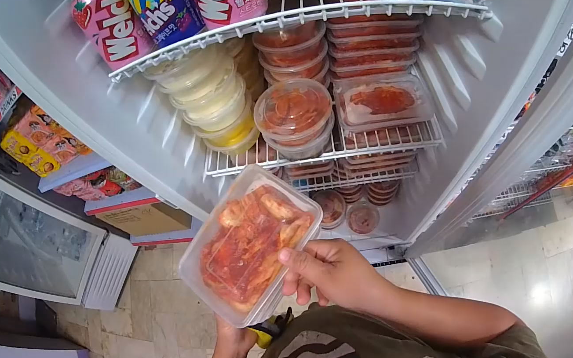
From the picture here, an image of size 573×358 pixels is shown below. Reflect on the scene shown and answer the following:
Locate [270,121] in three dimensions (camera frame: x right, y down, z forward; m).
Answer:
(-0.025, -0.086, 0.403)

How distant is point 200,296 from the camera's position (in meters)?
0.29

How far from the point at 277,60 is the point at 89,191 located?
110.4 cm

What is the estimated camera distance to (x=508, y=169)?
0.789 ft

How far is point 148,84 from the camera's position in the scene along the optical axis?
34.5 cm

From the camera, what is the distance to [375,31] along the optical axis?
0.40 m

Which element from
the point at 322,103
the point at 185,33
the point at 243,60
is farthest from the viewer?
the point at 243,60

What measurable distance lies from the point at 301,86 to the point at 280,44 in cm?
7.7

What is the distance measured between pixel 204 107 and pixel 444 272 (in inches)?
53.02

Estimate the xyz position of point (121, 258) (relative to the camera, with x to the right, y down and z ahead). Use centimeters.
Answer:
(-109.1, 47.4, 145.8)

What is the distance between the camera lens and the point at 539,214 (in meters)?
1.09

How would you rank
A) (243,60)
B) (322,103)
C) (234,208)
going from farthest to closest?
(243,60)
(322,103)
(234,208)

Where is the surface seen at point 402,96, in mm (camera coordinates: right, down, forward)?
(208, -156, 449)

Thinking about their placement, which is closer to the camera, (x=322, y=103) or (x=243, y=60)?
(x=322, y=103)

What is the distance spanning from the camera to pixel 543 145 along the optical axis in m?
0.18

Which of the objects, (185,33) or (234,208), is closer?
(185,33)

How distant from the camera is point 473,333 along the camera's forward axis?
0.22m

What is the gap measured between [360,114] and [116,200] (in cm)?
114.3

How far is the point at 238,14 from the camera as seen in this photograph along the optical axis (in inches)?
8.41

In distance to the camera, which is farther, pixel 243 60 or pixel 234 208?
pixel 243 60

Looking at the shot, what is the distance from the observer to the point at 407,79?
18.02 inches

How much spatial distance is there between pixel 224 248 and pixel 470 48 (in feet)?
1.33

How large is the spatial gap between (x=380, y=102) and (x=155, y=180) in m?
0.41
